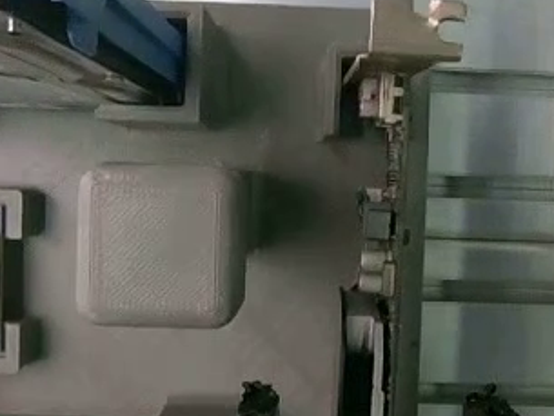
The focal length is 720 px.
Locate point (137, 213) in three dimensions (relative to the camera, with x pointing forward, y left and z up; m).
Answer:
(0.127, 0.024, -0.001)

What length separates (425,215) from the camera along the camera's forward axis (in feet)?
0.869

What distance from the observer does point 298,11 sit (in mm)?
264

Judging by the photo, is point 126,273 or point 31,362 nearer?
point 126,273

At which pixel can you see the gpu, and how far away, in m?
(367, 293), 0.199 m

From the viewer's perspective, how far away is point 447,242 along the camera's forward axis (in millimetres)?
271

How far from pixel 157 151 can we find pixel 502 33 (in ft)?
0.451

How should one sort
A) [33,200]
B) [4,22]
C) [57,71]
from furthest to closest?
1. [33,200]
2. [57,71]
3. [4,22]

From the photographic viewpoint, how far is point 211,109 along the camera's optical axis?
246mm

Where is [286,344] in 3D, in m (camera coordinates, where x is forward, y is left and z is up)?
(0.270, -0.004, -0.051)

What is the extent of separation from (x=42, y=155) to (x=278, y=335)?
0.359ft

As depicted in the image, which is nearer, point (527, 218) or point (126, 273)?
point (126, 273)

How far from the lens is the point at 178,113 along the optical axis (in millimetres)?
227

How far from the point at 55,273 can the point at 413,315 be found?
13.3 cm

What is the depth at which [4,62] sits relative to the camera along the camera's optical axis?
0.161 meters

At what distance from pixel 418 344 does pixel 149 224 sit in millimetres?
168

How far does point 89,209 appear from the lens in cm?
12.9

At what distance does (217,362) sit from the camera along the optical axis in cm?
27.2
